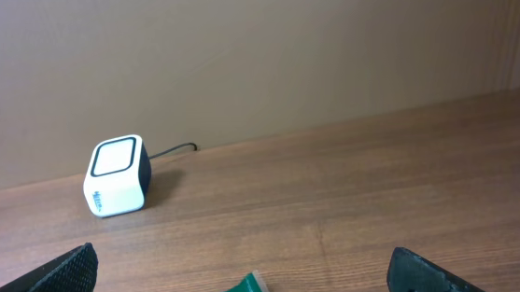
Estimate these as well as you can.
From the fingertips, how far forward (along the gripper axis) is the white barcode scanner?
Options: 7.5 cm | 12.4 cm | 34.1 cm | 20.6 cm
34.1 cm
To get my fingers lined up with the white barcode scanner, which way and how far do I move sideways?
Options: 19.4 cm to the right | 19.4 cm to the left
19.4 cm to the left
